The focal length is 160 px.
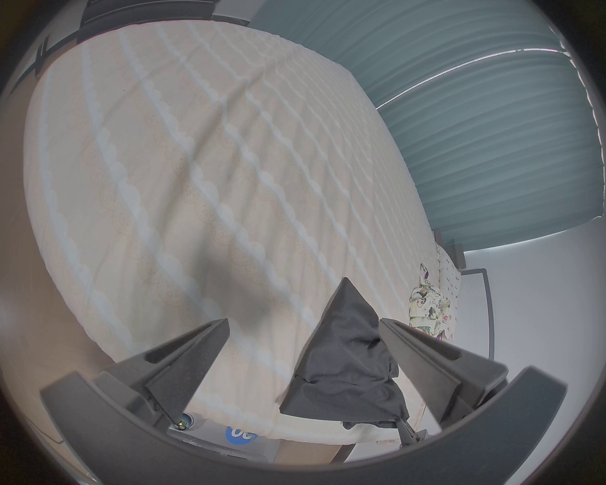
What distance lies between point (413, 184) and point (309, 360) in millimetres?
1284

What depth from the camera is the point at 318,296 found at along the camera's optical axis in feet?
0.75

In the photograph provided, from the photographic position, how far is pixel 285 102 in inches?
10.19

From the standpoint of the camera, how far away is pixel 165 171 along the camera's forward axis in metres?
0.12

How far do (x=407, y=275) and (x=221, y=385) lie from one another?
60.3 centimetres

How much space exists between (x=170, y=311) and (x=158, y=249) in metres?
0.06

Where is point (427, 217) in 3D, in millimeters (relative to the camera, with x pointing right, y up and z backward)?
(1321, 264, -1448)

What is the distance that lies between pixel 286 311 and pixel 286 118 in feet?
1.02

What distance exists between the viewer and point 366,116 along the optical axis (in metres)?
0.61

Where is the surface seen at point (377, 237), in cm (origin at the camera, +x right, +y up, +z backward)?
(18.8, 1.2, -38.5)

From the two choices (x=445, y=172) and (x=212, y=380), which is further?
(x=445, y=172)

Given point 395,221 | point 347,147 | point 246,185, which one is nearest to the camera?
point 246,185

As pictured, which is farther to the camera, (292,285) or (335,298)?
(335,298)

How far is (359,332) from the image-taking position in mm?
232

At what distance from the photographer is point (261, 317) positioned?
16.7 centimetres

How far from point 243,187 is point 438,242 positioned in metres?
1.91

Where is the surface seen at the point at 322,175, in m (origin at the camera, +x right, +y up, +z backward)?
(0.037, 0.121, -0.282)

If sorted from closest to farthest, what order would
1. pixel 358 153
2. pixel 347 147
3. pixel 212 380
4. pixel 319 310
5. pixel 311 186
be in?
pixel 212 380, pixel 319 310, pixel 311 186, pixel 347 147, pixel 358 153

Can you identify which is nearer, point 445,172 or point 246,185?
point 246,185

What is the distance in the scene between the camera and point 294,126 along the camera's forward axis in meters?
0.26

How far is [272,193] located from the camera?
20.7cm

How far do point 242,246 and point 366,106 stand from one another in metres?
0.98

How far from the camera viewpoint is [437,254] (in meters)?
1.14
